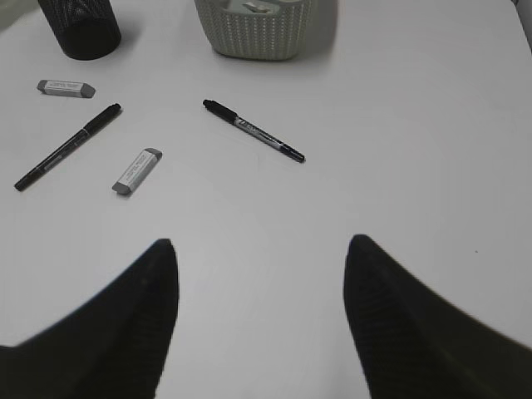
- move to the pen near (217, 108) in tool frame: 5 centimeters to the left, then 4 centimeters down, then 36 centimeters forward.
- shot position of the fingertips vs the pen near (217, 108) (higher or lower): Lower.
